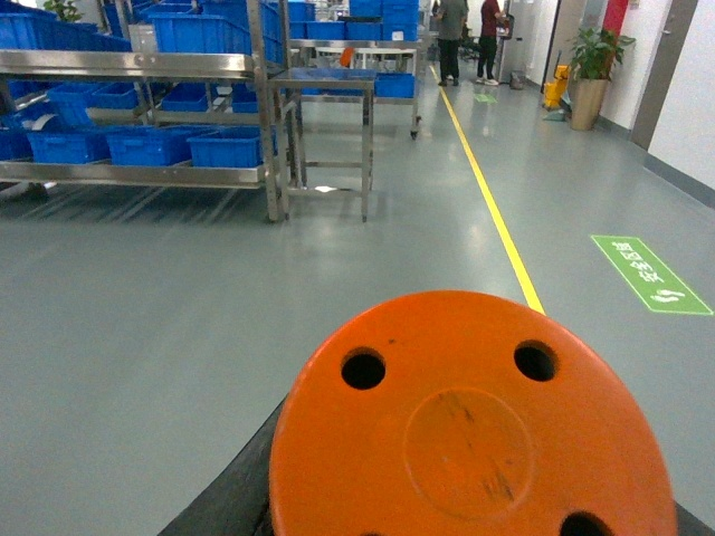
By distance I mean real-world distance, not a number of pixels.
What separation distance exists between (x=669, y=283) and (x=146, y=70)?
2.681 metres

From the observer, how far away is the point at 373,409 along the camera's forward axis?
0.255 ft

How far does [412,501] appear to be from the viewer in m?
0.069

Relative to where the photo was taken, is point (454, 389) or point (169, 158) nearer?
point (454, 389)

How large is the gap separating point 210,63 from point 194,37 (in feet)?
0.413

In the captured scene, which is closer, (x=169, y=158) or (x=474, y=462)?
(x=474, y=462)

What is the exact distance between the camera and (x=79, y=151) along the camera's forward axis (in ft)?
8.035

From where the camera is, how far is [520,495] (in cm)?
6.8

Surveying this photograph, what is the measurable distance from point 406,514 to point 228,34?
244.5 centimetres

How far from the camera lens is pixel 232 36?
2.164 metres

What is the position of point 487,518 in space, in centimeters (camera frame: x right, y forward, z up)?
(1.8, 6.6, -3.6)

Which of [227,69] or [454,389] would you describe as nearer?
[454,389]

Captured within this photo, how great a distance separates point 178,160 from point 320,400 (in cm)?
275.8

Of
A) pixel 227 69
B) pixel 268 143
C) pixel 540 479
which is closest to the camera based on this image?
pixel 540 479

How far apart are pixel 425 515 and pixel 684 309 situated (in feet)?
7.684

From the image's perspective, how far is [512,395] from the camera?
0.078m

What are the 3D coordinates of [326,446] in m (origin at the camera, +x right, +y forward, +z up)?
(-0.006, 0.075, -0.028)

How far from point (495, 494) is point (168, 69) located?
246.6 centimetres

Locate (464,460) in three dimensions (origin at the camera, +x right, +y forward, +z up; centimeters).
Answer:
(1.6, 7.2, -2.9)

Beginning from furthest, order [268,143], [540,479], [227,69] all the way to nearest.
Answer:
[268,143] → [227,69] → [540,479]

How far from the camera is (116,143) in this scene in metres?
2.388

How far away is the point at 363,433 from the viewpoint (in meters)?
0.076

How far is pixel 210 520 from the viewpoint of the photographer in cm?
7.3
